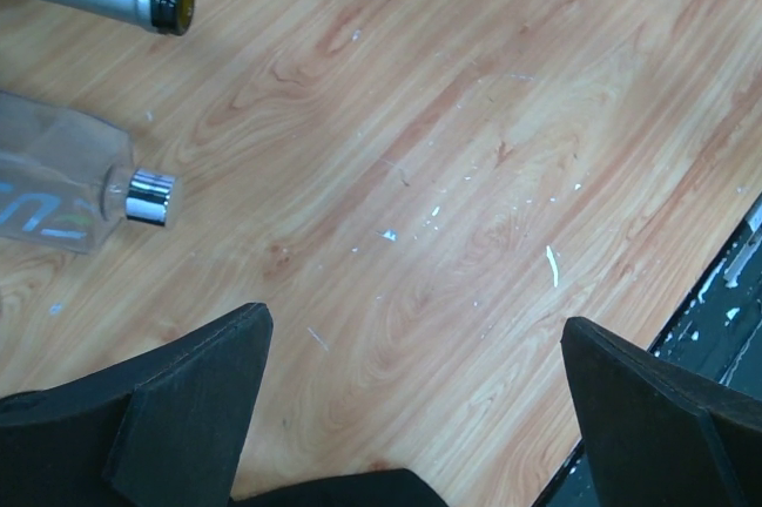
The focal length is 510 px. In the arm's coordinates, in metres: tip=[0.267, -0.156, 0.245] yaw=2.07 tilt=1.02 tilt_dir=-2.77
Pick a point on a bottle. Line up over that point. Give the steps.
Bottle: pixel (25, 174)
Spot straight below the gripper: (356, 319)
Offset right in the image ≈ -0.175 m
Offset up in the image ≈ 0.068 m
Image right, in the arm's axes = (cos(yaw), sin(yaw)) = (cos(2.07), sin(2.07)) = (-0.479, 0.878)
Image up, in the arm's axes = (-sin(yaw), cos(yaw)) = (-0.878, -0.479)
Move = offset right × image right + offset up × image up = -0.175 × (-0.479, 0.878) + 0.068 × (-0.878, -0.479) = (0.024, -0.186) m
New position = tip + move = (0.267, -0.156) + (0.024, -0.186) = (0.291, -0.342) m
Distance to move = √(0.024² + (-0.186)²) = 0.188 m
Lined up before moving (within 0.02 m)? 0.188 ≥ 0.02, so no
